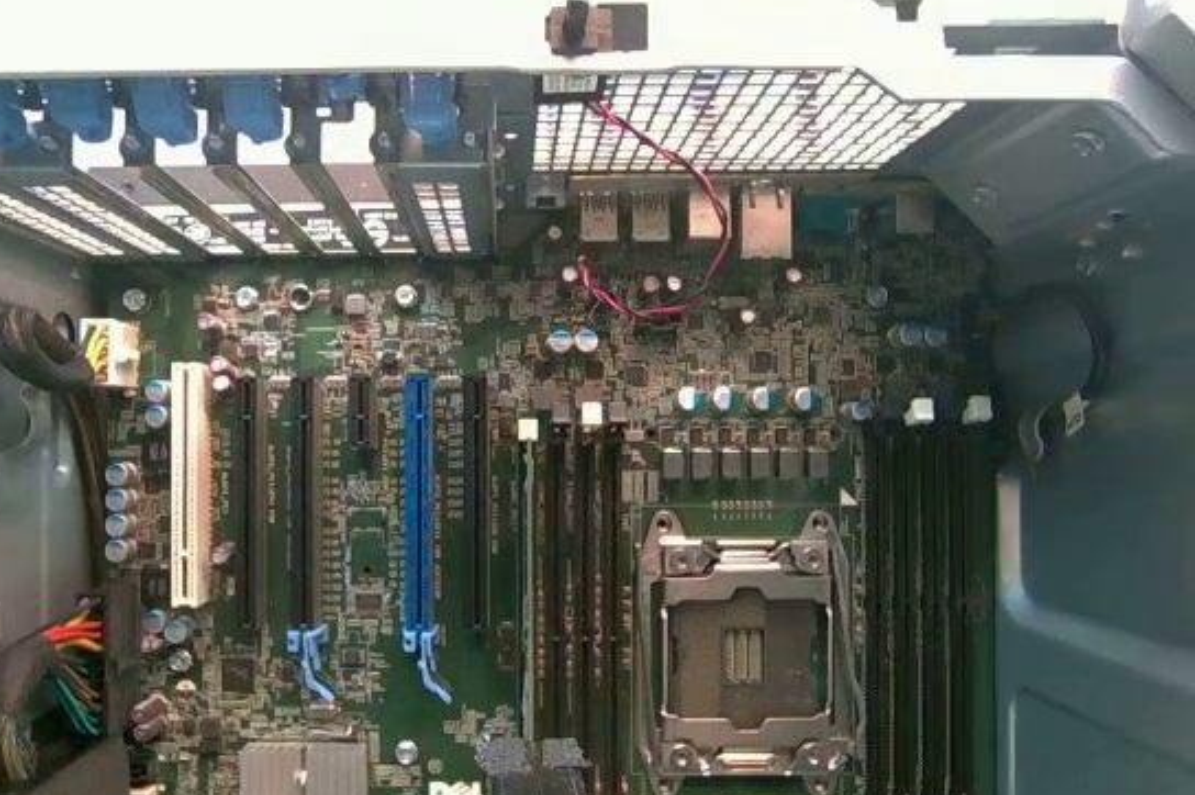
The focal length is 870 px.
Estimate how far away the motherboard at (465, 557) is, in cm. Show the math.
True span ≈ 31.8 cm
Edge pixels: (110, 560), (994, 555)
Span in pixels = √((994 - 110)² + (560 - 555)²) = 884 px
Depth = focal length · true span / span in pixels = 870 · 31.8 / 884 = 31.3 cm
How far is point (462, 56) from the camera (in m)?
0.166
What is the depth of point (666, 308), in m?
0.306
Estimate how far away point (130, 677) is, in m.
0.305
